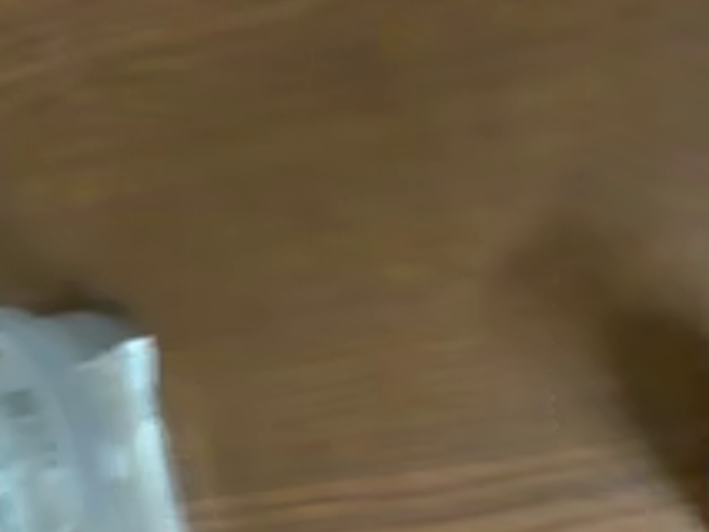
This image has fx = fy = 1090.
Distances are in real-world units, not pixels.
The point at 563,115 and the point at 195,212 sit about 0.119 m from each other.
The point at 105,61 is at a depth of 0.351 m.
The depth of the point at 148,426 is 0.352 m.
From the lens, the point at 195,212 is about 0.352 m away.
